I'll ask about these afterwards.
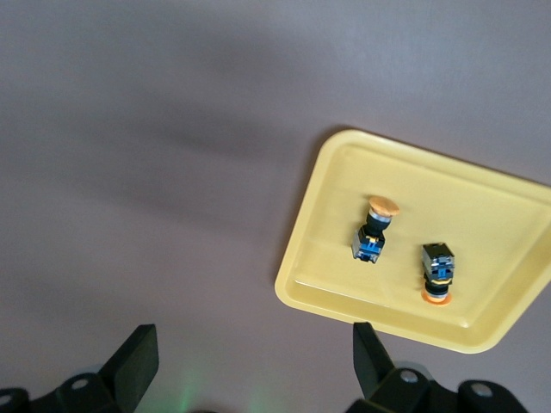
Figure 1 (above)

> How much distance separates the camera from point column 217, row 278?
50.1 cm
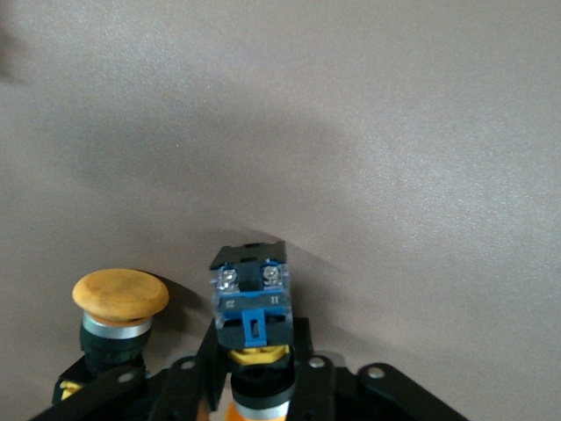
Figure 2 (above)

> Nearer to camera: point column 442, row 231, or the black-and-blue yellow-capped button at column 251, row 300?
the black-and-blue yellow-capped button at column 251, row 300
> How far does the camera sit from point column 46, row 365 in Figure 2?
17.9 cm
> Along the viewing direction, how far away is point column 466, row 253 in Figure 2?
15.1 cm
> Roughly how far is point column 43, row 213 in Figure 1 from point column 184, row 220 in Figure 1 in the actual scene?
21.1 cm
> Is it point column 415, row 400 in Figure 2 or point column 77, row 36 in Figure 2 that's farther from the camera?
point column 77, row 36 in Figure 2
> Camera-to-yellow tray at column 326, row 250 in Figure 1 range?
46.4 cm
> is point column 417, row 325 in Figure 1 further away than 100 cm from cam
no
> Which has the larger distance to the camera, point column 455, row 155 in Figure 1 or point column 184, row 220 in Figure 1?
point column 184, row 220 in Figure 1
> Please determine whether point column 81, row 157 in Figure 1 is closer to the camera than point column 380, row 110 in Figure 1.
no
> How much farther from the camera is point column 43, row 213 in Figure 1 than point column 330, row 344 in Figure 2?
31.4 cm
